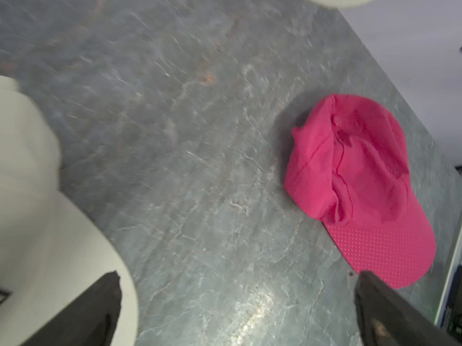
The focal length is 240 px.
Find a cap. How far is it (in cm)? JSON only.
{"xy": [346, 181], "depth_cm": 28.6}
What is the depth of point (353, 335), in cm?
25.7
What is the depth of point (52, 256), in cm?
17.9
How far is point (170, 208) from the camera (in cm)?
22.2
